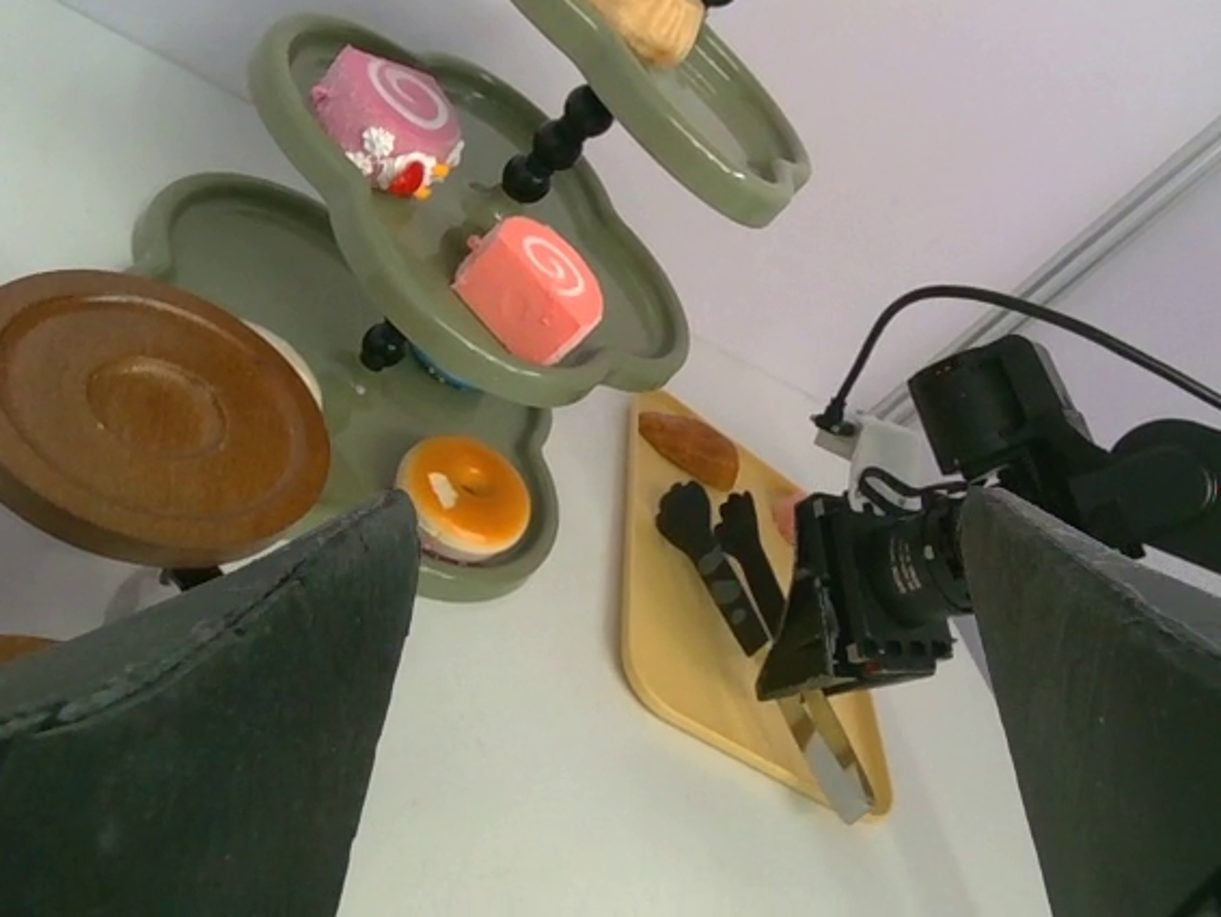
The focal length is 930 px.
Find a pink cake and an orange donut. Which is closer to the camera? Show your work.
Pink cake: pixel (525, 281), depth ≈ 38.2 cm
Orange donut: pixel (456, 475), depth ≈ 46.3 cm
Depths: 38.2 < 46.3
Closer: pink cake
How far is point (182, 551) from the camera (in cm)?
25.8
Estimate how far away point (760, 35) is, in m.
0.696
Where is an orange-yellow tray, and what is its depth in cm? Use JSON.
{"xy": [691, 674], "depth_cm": 54.5}
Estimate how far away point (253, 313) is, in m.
0.473
